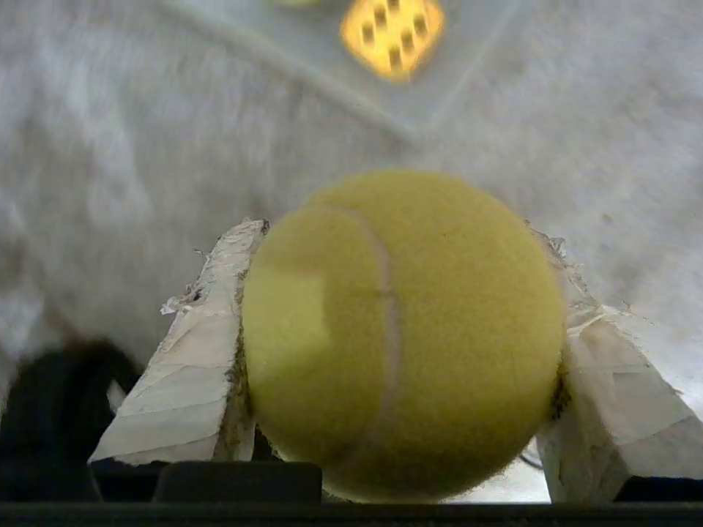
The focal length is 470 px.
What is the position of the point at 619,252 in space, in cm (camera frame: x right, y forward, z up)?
(25.3, 44.4, 1.0)

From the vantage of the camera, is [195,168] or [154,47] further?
[195,168]

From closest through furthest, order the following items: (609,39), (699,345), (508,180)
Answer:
(609,39) → (508,180) → (699,345)

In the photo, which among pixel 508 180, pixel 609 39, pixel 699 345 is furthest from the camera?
pixel 699 345

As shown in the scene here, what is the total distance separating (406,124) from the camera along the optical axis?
1.237 ft

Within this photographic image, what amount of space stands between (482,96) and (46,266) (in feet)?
1.410

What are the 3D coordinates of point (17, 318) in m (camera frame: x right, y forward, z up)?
(-0.352, 0.492, -0.058)

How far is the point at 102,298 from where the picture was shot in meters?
0.476

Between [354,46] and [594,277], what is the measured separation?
320 millimetres

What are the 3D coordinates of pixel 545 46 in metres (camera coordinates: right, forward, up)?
(0.143, 0.349, 0.160)

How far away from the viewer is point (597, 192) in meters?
0.412

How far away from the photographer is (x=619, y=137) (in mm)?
386

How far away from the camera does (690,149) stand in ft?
1.288

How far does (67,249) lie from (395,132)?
1.067 feet

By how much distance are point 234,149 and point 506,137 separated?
0.729ft

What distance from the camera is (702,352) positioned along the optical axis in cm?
52.1

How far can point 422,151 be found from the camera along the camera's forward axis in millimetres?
390

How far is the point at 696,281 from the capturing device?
1.528 ft

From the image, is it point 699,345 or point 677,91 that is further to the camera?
point 699,345

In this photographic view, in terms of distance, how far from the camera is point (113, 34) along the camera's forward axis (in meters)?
0.343

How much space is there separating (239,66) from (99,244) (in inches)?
8.57

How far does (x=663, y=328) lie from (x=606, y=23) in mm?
322

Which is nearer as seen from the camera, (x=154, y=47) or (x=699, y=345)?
(x=154, y=47)
